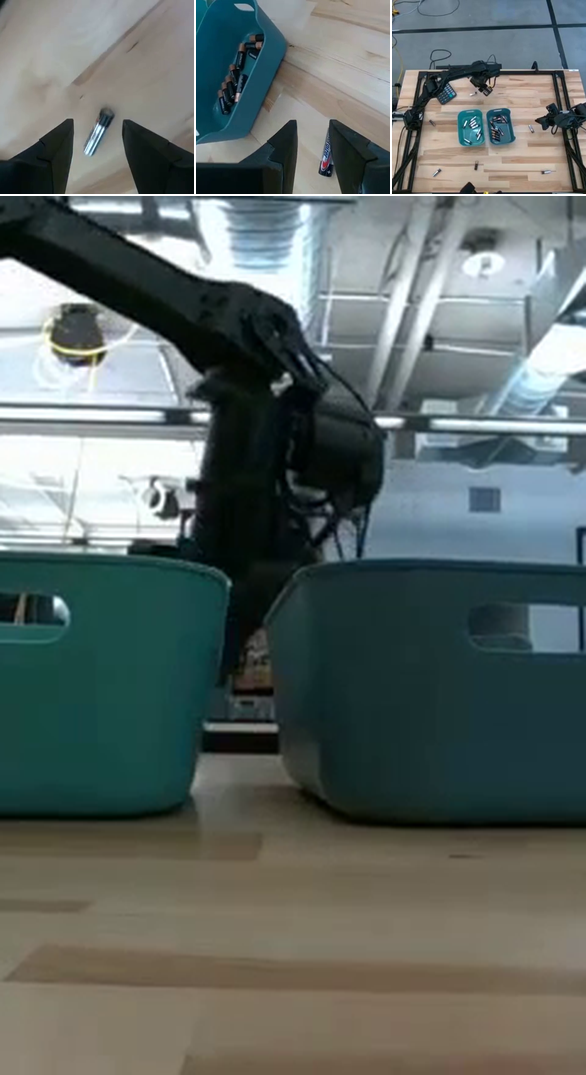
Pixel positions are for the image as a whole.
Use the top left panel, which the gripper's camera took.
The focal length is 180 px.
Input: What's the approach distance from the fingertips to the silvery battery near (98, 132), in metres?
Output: 0.05
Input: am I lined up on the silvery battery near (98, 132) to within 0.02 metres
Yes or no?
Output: no
